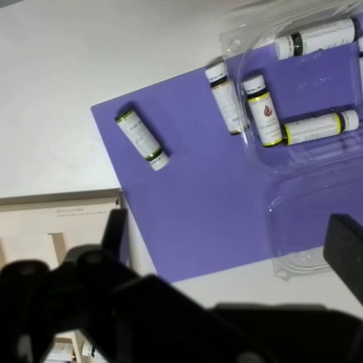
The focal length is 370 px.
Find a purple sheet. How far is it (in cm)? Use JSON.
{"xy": [195, 202], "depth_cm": 47.6}
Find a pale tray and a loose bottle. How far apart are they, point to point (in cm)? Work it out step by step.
Pale tray: at (36, 222), depth ≈ 46.9 cm
Loose bottle: at (142, 139), depth ≈ 42.9 cm
Offset in the image plane ≈ 16.9 cm
Depth offset = 46.9 - 42.9 = 4.0 cm
Total distance = √(offset in the image plane² + depth offset²) = √(16.9² + 4.0²) = 17.4 cm
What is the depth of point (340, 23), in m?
0.376
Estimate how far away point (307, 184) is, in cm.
45.5
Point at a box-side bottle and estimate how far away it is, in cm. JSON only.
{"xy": [226, 101], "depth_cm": 40.8}
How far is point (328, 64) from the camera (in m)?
0.404
